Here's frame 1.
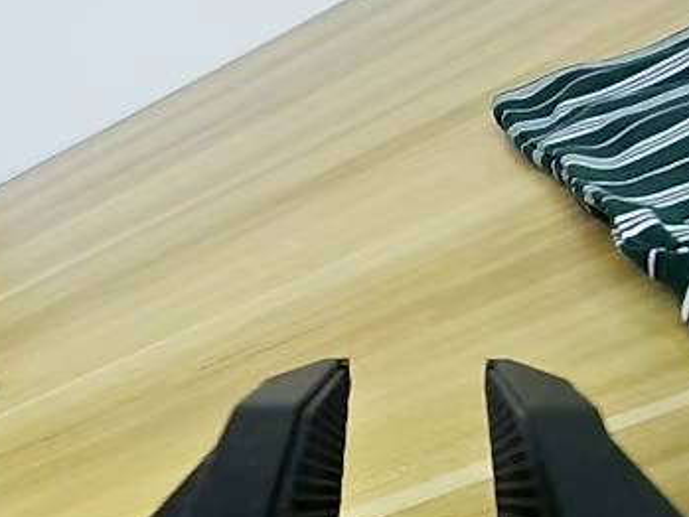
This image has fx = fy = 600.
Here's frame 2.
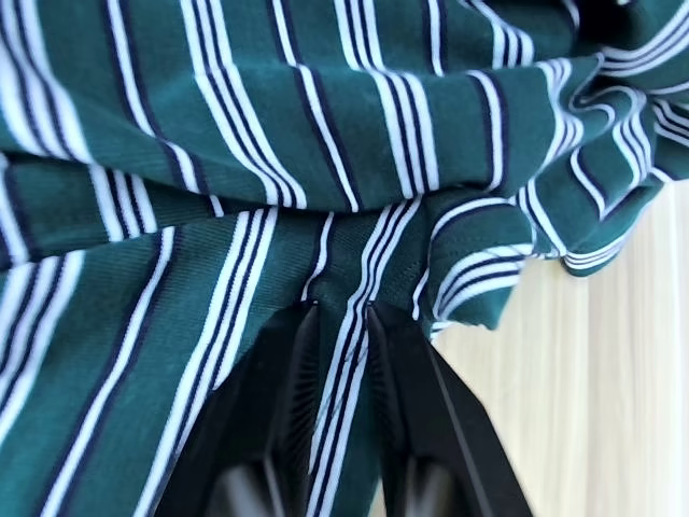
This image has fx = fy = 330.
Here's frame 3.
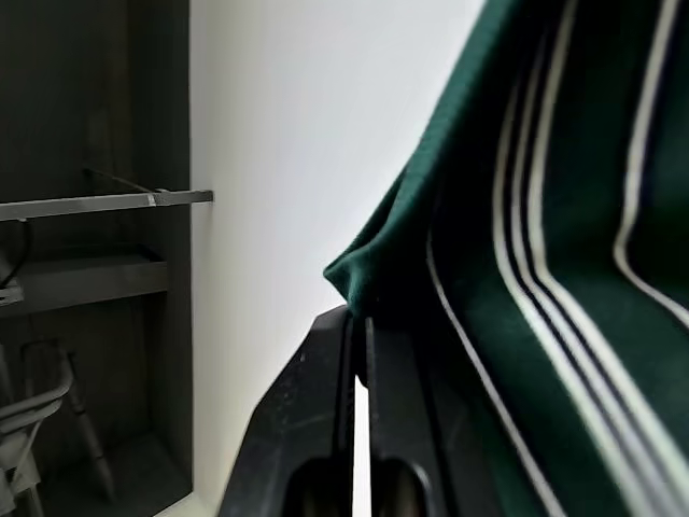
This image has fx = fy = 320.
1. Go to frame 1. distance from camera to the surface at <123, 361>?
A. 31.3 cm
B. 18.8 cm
A. 31.3 cm
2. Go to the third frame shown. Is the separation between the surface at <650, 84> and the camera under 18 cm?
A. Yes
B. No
A. Yes
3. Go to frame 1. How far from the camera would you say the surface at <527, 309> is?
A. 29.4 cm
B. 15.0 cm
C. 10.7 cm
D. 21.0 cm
D. 21.0 cm
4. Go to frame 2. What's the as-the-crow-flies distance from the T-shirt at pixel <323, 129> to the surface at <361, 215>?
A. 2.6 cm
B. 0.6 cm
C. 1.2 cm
A. 2.6 cm
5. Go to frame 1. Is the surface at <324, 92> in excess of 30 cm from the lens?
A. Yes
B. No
A. Yes
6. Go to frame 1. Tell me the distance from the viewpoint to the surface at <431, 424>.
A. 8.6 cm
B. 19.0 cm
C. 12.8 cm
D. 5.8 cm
B. 19.0 cm
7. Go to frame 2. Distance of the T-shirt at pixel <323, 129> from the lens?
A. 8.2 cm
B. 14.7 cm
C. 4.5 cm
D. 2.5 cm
A. 8.2 cm
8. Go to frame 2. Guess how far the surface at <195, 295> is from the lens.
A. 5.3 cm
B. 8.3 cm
B. 8.3 cm
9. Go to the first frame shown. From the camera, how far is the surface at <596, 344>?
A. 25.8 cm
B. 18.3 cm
B. 18.3 cm
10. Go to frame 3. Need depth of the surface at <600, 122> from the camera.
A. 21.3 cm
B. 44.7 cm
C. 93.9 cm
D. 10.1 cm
D. 10.1 cm
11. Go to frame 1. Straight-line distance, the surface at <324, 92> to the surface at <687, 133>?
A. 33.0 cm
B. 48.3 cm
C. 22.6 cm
A. 33.0 cm
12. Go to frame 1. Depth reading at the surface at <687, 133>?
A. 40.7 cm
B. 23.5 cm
B. 23.5 cm
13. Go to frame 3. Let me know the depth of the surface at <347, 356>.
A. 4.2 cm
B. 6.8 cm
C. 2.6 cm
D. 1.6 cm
B. 6.8 cm
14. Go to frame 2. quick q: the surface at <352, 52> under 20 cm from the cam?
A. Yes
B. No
A. Yes
